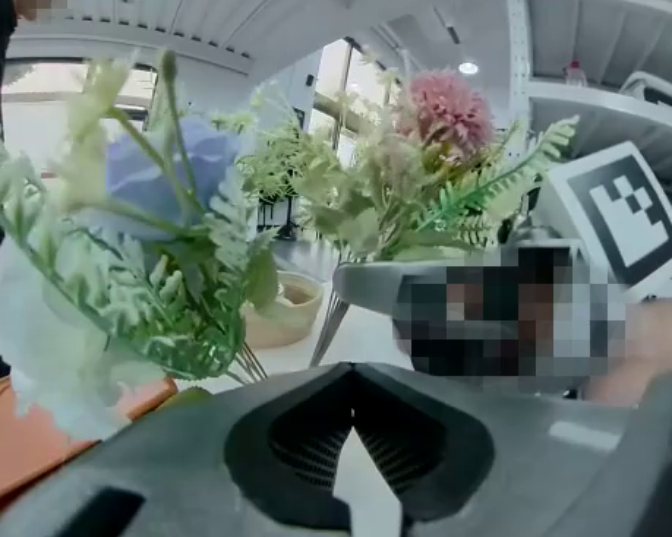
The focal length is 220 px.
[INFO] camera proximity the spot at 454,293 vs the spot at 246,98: The spot at 454,293
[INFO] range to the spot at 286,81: 289.7 centimeters
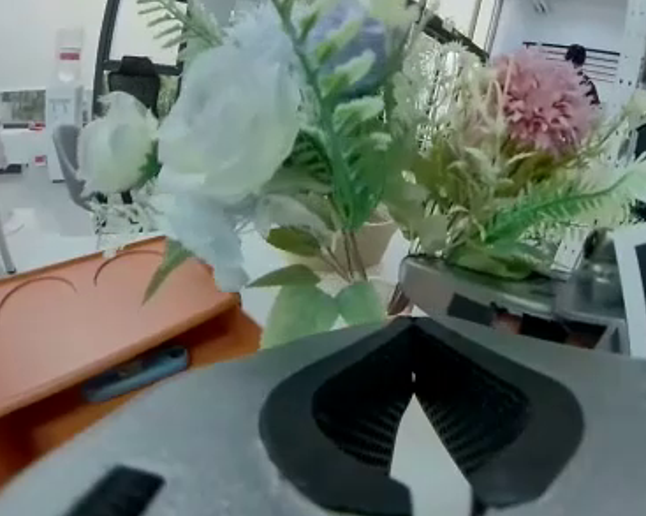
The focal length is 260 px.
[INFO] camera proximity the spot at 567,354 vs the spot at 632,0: The spot at 567,354
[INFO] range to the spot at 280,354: 9.0 centimeters
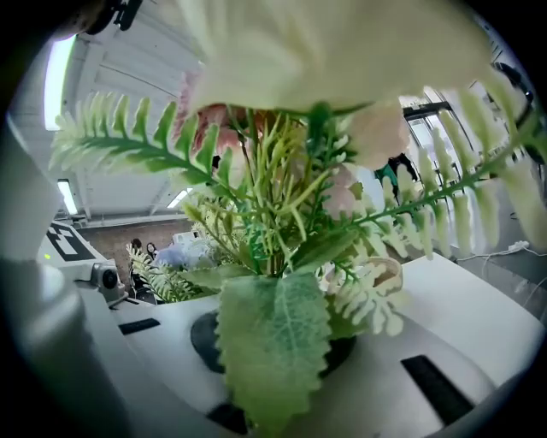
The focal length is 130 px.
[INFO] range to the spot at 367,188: 232.7 centimeters
